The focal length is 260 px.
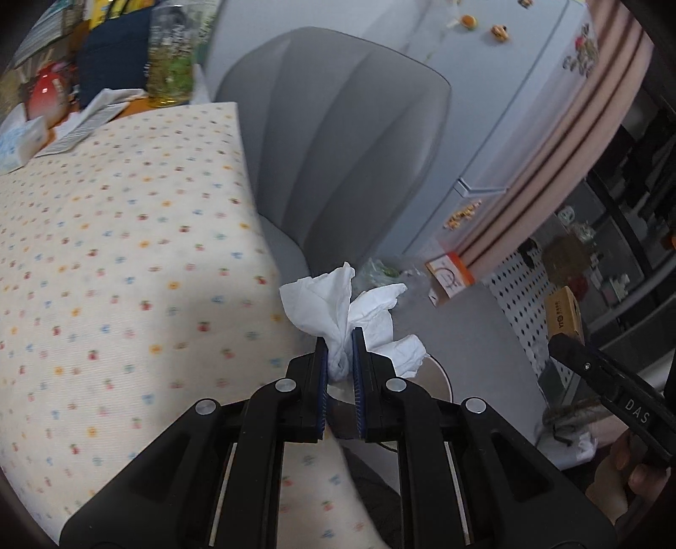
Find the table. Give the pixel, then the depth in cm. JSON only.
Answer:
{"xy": [127, 253], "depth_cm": 15.5}

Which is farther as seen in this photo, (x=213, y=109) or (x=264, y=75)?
(x=264, y=75)

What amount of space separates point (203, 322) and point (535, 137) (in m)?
1.133

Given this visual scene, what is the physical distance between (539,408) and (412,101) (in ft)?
5.514

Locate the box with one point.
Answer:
(564,314)

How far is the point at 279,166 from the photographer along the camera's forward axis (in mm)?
522

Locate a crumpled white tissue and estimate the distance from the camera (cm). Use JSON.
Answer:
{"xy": [338, 304], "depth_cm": 12.1}

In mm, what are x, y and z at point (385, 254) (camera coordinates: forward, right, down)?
(1017, 190, -66)

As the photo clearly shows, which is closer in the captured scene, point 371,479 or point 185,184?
point 185,184

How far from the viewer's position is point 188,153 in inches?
9.31

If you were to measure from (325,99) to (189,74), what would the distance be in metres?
0.259

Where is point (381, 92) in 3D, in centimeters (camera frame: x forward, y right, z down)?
(36.3, 7.4, -30.2)

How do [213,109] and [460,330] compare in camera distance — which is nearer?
[213,109]

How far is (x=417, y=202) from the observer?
959 mm

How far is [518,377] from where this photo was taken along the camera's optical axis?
3.657 feet

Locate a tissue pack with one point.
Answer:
[21, 143]

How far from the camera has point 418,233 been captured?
1.002 m

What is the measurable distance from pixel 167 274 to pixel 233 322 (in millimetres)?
63

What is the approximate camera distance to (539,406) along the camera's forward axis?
1037 mm

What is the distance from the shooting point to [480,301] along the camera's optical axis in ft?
4.377

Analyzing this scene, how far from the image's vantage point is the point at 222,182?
228 mm
